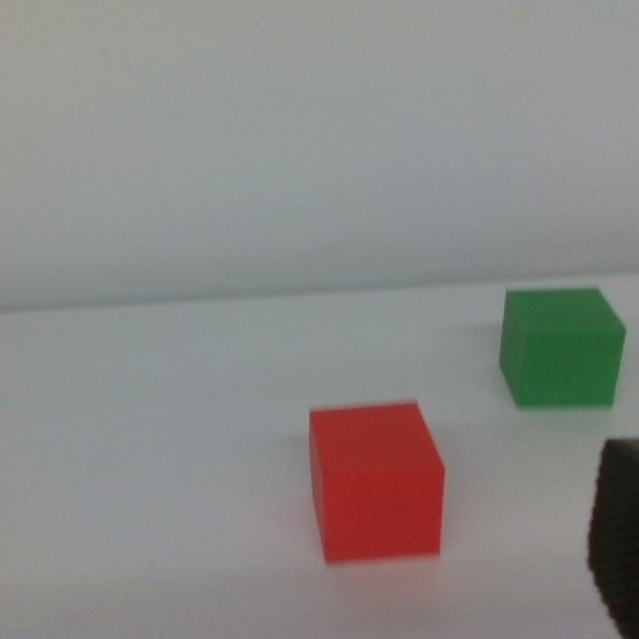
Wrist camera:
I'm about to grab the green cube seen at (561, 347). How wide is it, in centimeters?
6.4 cm
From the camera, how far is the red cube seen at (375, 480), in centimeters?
33.3 cm
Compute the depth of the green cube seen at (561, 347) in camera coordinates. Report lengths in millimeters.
431 mm
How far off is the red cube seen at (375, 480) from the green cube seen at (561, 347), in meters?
0.160 m
